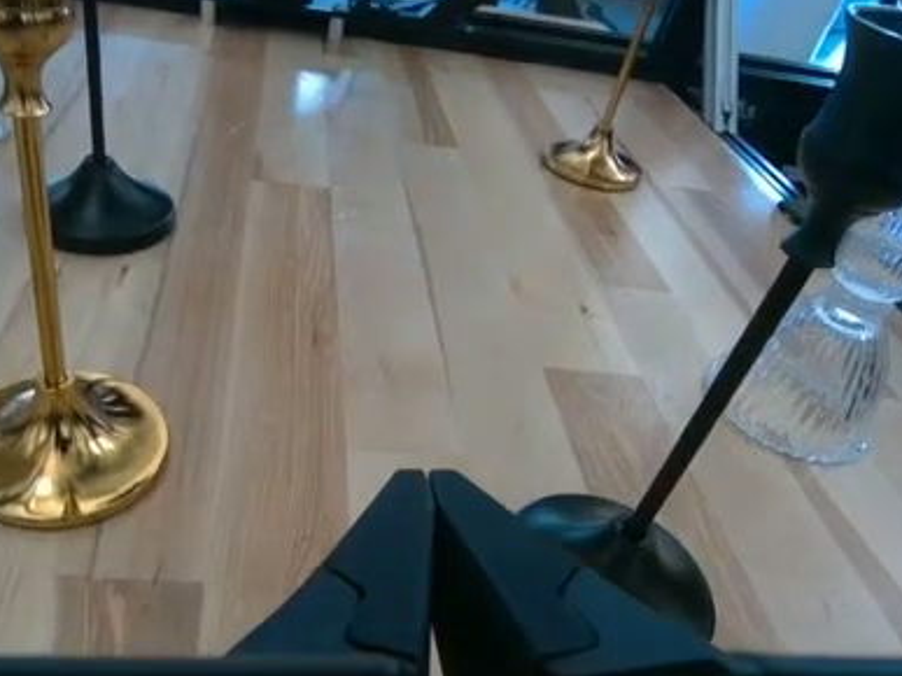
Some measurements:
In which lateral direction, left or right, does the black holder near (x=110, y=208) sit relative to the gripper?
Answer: Easy: left.
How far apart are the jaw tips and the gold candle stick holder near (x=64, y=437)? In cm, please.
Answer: Close to 16.5 centimetres.
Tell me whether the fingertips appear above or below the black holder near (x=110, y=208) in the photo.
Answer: In the photo, the fingertips are below the black holder near (x=110, y=208).
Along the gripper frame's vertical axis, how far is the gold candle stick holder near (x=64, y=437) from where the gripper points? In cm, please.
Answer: The gripper should go 4.3 centimetres down.
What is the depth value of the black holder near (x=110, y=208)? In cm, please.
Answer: I'd estimate 35.4 centimetres.
